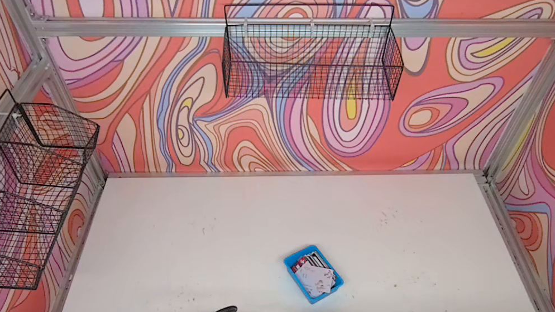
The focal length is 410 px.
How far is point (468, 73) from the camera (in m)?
1.05
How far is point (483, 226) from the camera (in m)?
1.14
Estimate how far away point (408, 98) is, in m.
1.10
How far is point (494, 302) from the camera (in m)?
0.97
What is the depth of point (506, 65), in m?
1.03
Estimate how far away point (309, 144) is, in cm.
121.8
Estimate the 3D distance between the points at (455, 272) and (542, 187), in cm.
31.8
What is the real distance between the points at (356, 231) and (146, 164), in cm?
66.1
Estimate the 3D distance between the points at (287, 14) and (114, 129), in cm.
57.8
